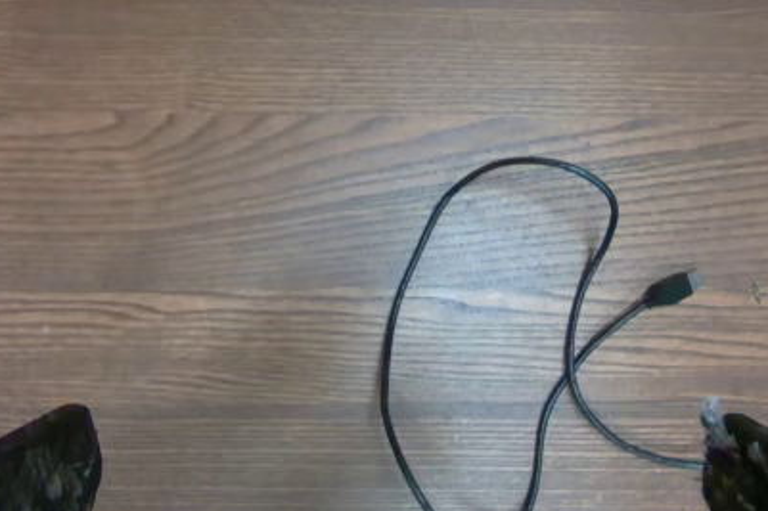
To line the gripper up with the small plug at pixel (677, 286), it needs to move 18.0 cm right.
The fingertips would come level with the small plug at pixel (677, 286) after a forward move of 28.4 cm.
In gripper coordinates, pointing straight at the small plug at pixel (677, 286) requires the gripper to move down.
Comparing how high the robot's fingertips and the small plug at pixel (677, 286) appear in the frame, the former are lower.
